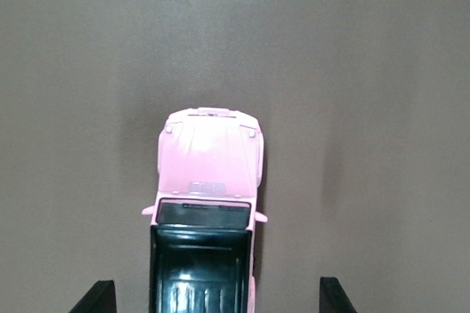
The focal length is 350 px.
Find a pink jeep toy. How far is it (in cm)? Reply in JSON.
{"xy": [204, 213], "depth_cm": 15.2}
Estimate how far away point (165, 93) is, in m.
0.19
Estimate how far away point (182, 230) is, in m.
0.14
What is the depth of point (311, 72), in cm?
18.8
